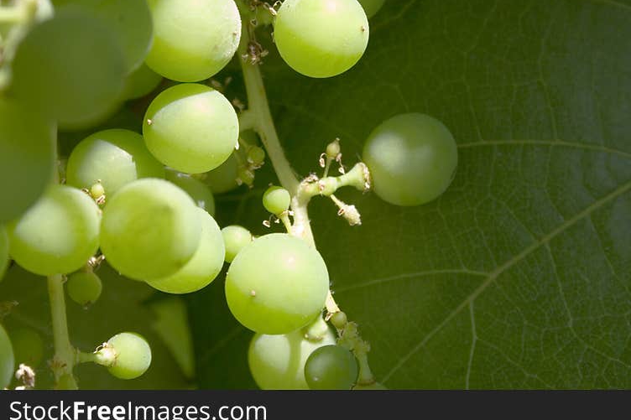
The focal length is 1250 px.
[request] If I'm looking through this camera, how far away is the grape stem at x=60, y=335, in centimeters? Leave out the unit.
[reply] 16.5
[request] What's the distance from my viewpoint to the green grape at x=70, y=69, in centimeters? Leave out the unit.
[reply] 12.8
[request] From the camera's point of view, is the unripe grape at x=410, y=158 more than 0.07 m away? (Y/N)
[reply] Y
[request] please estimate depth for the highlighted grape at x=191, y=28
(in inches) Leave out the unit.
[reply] 6.4
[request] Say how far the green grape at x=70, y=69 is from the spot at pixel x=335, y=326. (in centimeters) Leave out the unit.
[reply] 6.2
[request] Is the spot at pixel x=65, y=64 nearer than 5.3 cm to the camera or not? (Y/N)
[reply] N
